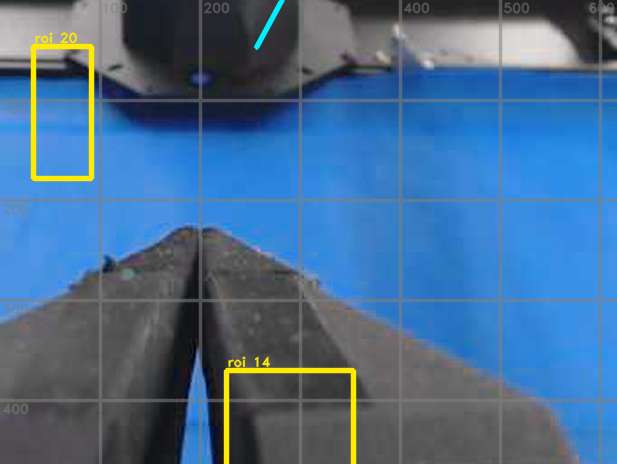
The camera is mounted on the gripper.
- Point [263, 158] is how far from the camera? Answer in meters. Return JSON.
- {"result_m": 0.682}
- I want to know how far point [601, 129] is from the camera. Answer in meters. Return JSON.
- {"result_m": 0.745}
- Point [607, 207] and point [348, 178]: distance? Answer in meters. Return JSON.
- {"result_m": 0.144}
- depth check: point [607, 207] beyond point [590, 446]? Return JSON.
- {"result": true}
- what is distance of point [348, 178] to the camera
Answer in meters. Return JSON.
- {"result_m": 0.670}
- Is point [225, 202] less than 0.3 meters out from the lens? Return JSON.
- {"result": false}
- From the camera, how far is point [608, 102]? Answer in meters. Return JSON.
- {"result_m": 0.769}
